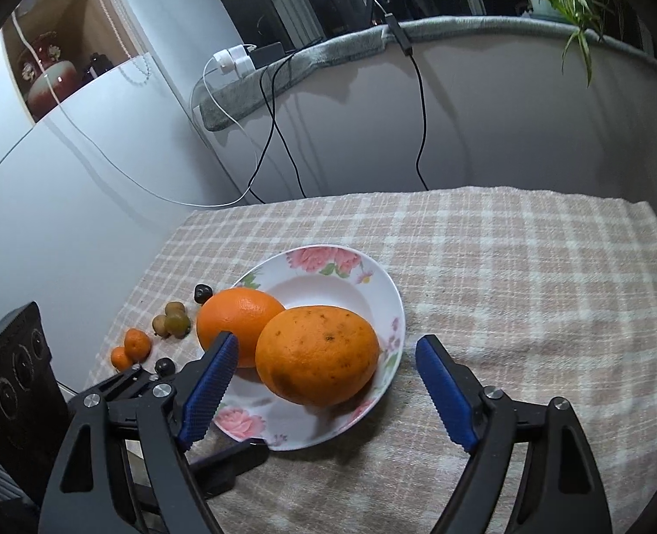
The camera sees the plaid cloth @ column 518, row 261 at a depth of 7 in.
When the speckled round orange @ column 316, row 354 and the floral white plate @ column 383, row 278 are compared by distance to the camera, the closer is the speckled round orange.
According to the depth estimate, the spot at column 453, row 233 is 9 in from the camera.
